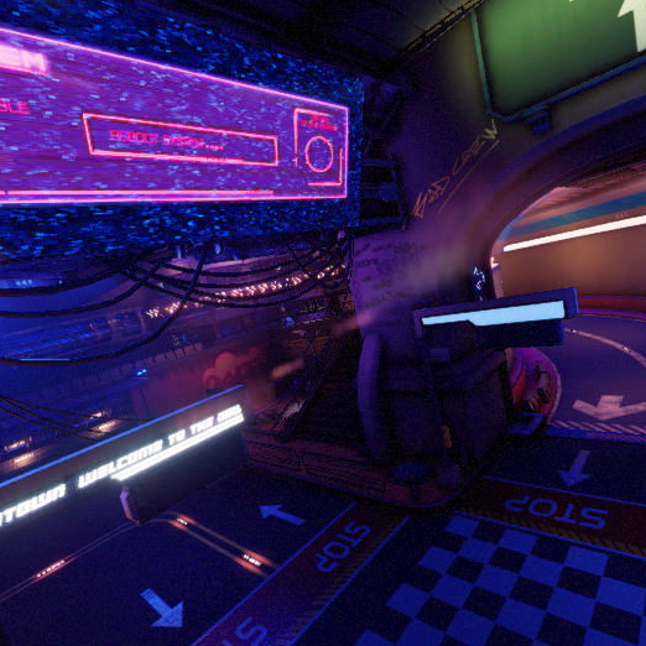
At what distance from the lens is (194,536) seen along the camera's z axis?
16508 millimetres

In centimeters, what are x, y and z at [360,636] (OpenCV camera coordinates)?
(99, 836, 1001)

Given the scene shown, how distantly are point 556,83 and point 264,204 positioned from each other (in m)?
9.30

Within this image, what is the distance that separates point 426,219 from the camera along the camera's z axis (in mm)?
16409

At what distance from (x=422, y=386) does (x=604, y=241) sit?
34.3 metres

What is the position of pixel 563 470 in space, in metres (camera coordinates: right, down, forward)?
(9.44, 5.86, 15.40)

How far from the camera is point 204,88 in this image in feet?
29.6

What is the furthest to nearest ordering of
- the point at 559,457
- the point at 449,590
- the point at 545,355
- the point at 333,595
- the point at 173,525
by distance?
the point at 545,355
the point at 173,525
the point at 559,457
the point at 333,595
the point at 449,590

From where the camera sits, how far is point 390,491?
53.4ft

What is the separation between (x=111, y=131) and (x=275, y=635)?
13.1 m

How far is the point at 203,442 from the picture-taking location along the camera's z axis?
8048 millimetres

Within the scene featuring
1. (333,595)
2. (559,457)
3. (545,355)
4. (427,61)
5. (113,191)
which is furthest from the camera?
(545,355)

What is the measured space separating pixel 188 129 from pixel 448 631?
44.5 feet

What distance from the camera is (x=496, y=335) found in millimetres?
13353

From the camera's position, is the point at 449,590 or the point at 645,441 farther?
the point at 645,441

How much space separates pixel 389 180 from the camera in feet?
55.3

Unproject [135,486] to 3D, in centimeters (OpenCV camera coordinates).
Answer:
(-342, 300, 695)

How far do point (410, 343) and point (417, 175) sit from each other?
279 inches

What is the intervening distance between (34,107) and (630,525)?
59.1ft

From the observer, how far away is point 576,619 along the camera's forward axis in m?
9.27

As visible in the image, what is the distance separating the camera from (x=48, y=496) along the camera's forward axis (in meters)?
6.07

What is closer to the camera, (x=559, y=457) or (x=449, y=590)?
(x=449, y=590)

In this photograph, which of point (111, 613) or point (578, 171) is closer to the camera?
point (111, 613)
